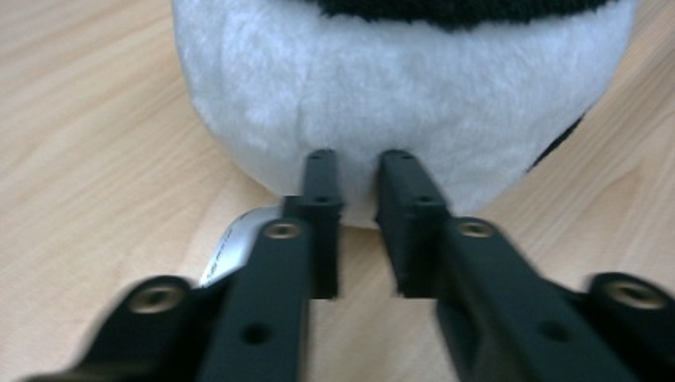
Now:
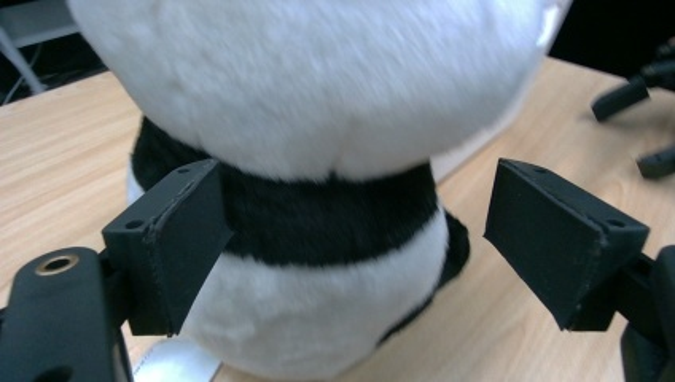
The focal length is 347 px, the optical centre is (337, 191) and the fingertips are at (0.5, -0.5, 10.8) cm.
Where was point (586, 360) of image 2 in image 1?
out of view
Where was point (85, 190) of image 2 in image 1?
[108, 52]
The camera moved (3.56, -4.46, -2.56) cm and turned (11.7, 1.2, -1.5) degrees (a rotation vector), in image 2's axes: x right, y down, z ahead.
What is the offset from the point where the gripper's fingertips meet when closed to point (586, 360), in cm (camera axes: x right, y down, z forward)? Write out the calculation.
Same point in image 1: out of view, so can't triangulate
Depth by eye ≈ 17.5 cm
Right of the camera ≈ 12.7 cm
Down from the camera ≈ 8.6 cm
Offset = (right, down, depth) - fingertips = (12.7, 8.6, 17.5) - (0.5, -0.5, 10.8) = (12.2, 9.1, 6.7) cm
If I closed now, would that point be between the fingertips? no
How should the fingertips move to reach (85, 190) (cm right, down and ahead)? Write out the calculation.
Same point in image 1: (108, 52)
Lens distortion: small
With the camera's turn undone = (108, 52) rotated by (-11.7, -1.2, 1.5) degrees = (114, 122)
Shift in y = 122 - 190 = -68 px
Pixels from centre = 122 - 191 = -69 px
Depth = (focal length * move down - pixels from centre * move ahead) / shift = (347 * (-4.46) - (-69) * (-2.56)) / (-68) = (-1547.62 - 176.64) / (-68) = -1724.26 / (-68) = 25.4 cm
Right of the camera ≈ -18.7 cm
Down from the camera ≈ -0.1 cm
Offset = (right, down, depth) - fingertips = (-18.7, -0.1, 25.4) - (0.5, -0.5, 10.8) = (-19.2, 0.4, 14.6) cm
If I closed now, would that point be between the fingertips? no
